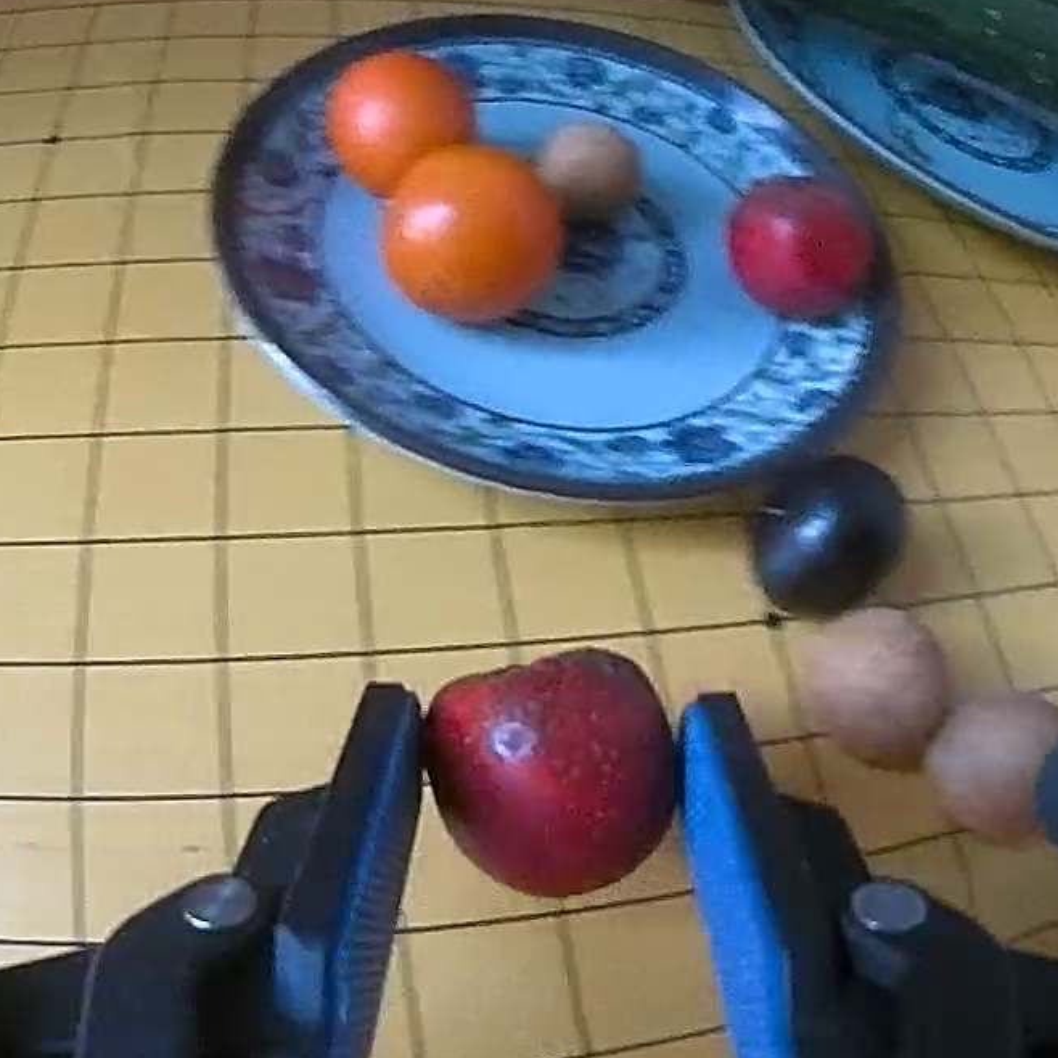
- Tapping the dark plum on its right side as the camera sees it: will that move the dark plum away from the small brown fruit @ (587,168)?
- no
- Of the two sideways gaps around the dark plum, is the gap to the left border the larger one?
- yes
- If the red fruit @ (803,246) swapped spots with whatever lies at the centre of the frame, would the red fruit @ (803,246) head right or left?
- left
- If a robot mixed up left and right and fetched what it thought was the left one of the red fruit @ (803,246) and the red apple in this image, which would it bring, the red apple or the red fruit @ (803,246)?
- the red fruit
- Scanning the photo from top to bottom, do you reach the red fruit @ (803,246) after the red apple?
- no
